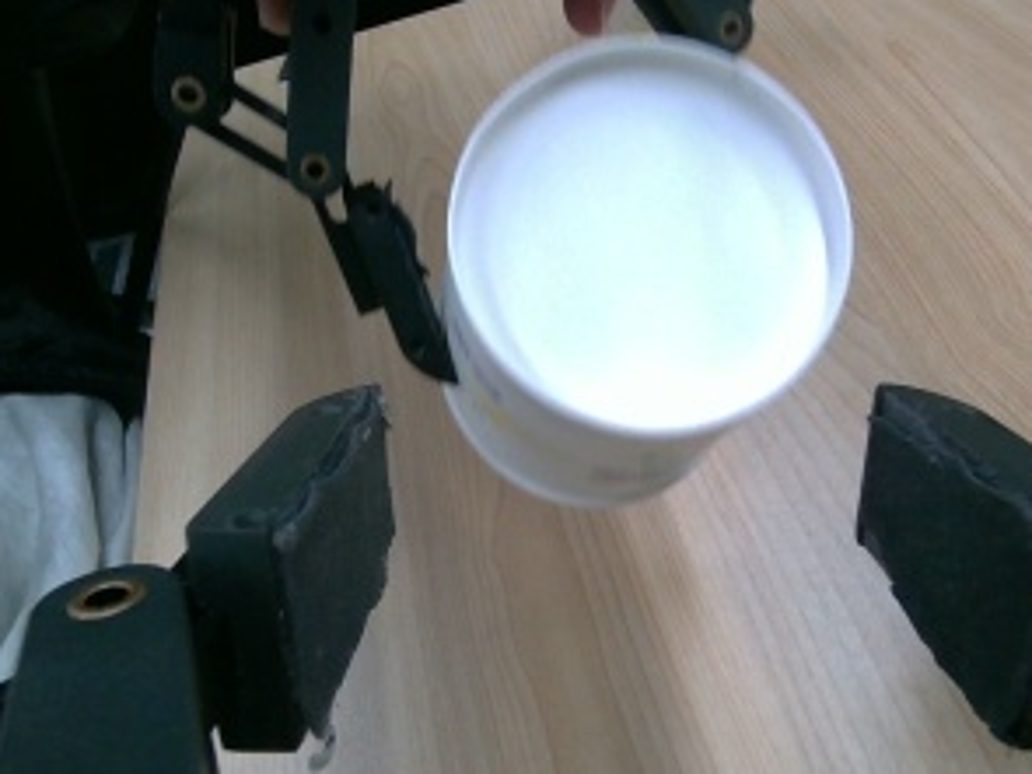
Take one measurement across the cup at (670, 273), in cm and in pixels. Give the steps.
Physical size ≈ 5.6 cm
Endpoints: (449, 273), (848, 273)
Size in the image = 848 - 449 = 399 px
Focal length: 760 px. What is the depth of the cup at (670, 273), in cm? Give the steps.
Depth = focal length · physical size / size in the image = 760 · 5.6 / 399 = 10.7 cm
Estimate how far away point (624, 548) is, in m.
0.222
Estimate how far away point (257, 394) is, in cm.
28.2
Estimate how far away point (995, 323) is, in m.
0.249
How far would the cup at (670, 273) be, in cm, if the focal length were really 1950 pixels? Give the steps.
Depth = focal length · physical size / size in the image = 1950 · 5.6 / 399 = 27.4 cm
